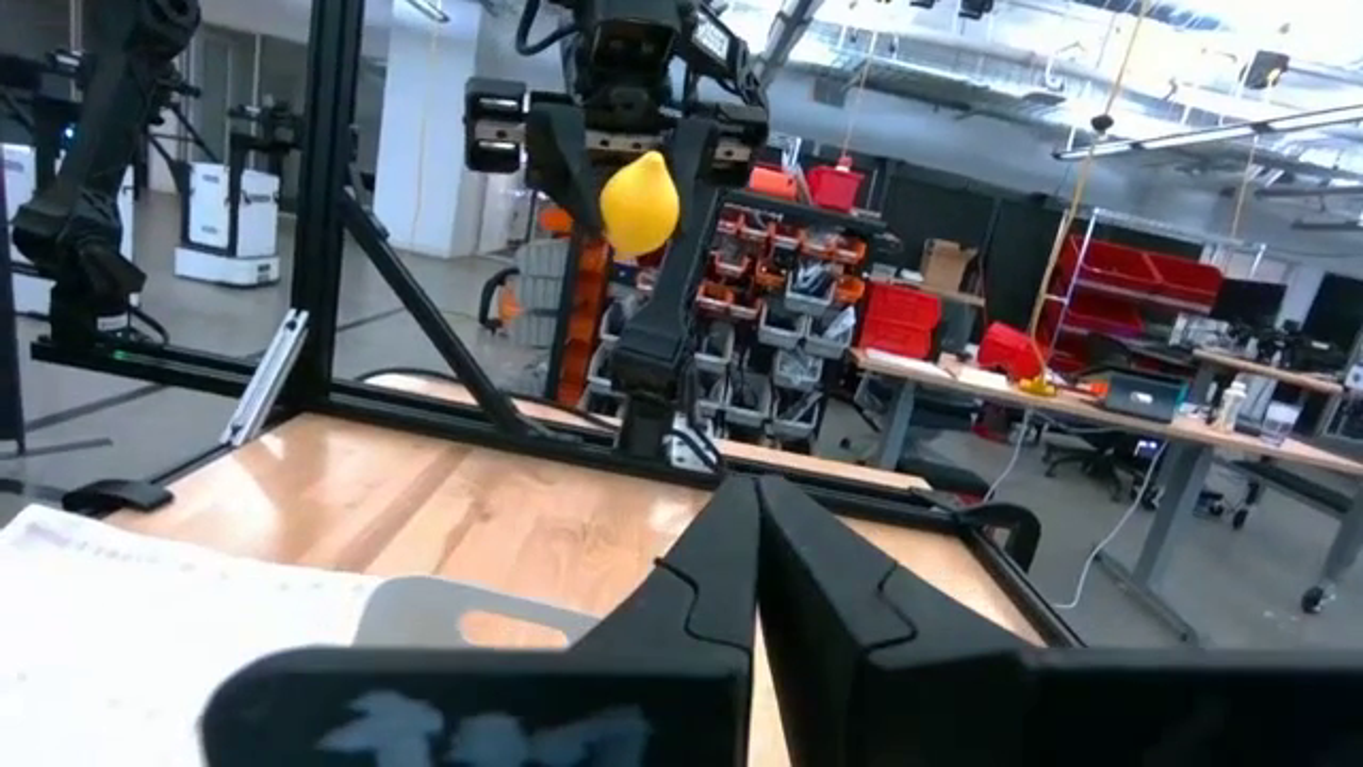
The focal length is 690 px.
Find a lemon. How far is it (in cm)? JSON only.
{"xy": [642, 203], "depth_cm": 35.9}
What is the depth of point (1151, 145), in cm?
459.7
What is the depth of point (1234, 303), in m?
3.95
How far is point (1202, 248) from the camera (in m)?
4.61
